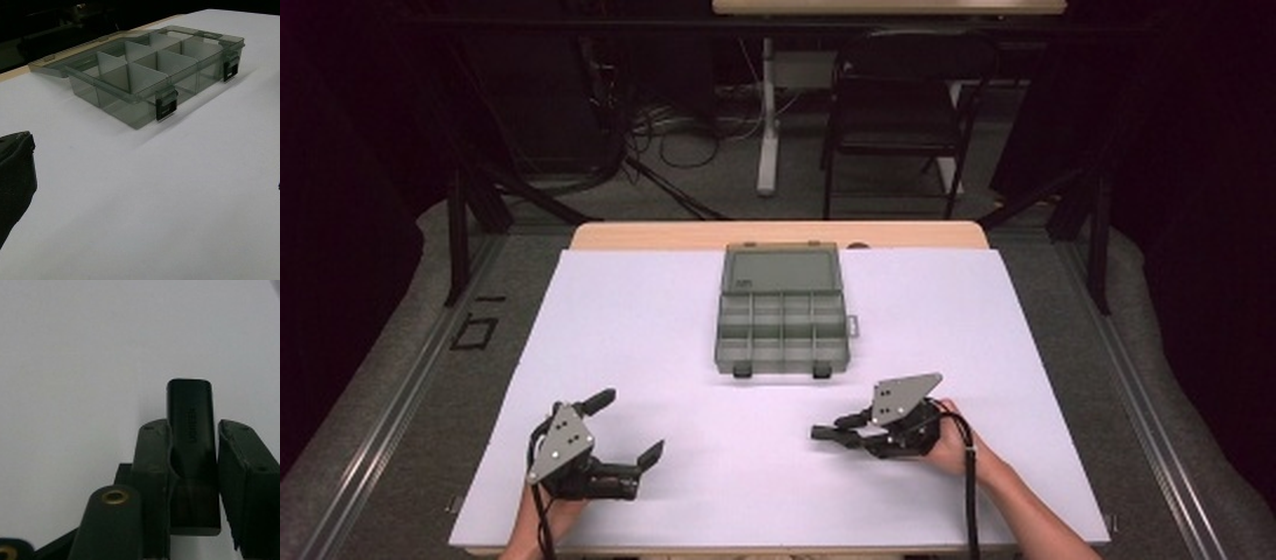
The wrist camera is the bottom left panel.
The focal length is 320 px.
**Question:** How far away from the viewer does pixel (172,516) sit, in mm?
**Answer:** Approx. 83 mm.

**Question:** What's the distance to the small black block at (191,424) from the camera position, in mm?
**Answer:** Approx. 98 mm.

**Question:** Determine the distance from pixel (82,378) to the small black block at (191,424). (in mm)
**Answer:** Approx. 78 mm.

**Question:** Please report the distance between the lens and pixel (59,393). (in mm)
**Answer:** Approx. 154 mm.

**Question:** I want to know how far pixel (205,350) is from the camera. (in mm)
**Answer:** Approx. 173 mm.

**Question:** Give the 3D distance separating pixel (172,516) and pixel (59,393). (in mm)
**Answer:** Approx. 92 mm.

